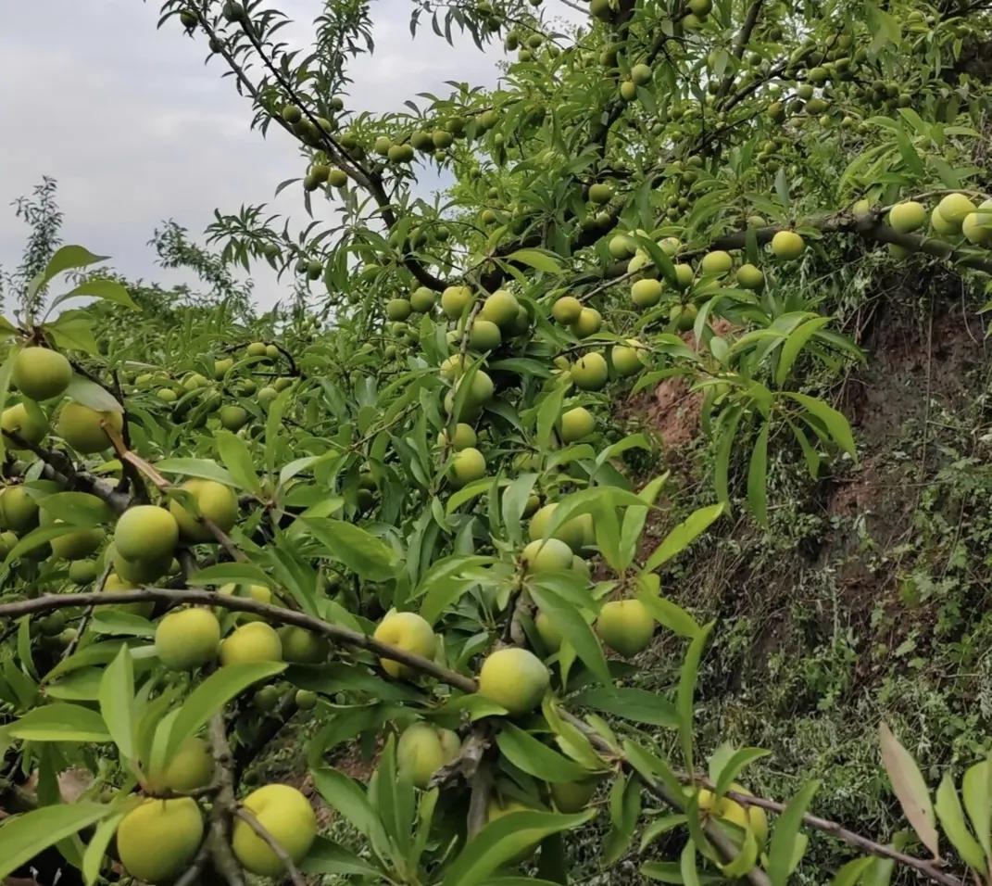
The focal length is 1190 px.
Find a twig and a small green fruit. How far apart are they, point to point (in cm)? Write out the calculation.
Twig: at (850, 838), depth ≈ 62.5 cm
Small green fruit: at (41, 373), depth ≈ 69.9 cm
Gap in the image plane ≈ 51.6 cm
Depth gap = 69.9 - 62.5 = 7.4 cm
Total distance = sqrt(gap in the image plane^2 + depth gap^2) = sqrt(51.6^2 + 7.4^2) = 52.1 cm
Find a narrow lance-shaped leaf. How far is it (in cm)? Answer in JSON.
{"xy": [909, 788], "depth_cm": 63.6}
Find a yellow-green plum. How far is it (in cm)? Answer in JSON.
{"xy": [279, 826], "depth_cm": 61.2}
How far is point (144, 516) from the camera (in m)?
0.688
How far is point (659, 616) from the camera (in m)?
0.720
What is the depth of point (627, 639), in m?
0.752
